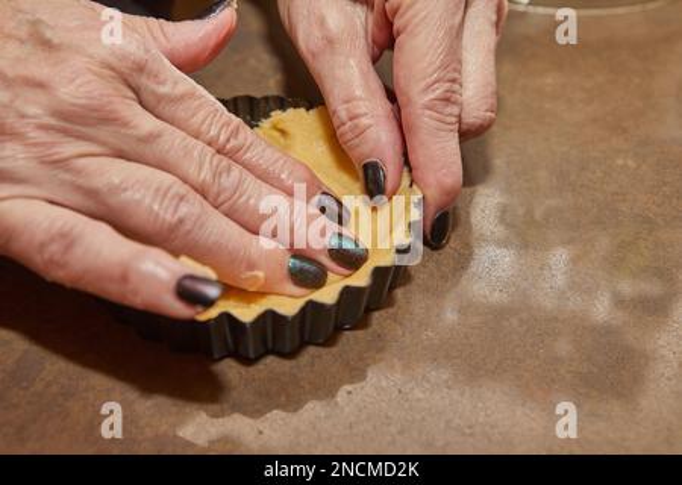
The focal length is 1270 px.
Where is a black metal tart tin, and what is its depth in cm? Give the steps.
Position in the image: (270, 320)
Edge pixels: (225, 356), (306, 105)
Span in pixels = sqrt((306 - 225)^2 + (356 - 105)^2) = 264 px
True span ≈ 7.8 cm
Depth = focal length * true span / span in pixels = 1270 * 7.8 / 264 = 37.5 cm
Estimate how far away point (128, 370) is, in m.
0.374
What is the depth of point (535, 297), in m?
0.398
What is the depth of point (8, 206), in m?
0.358
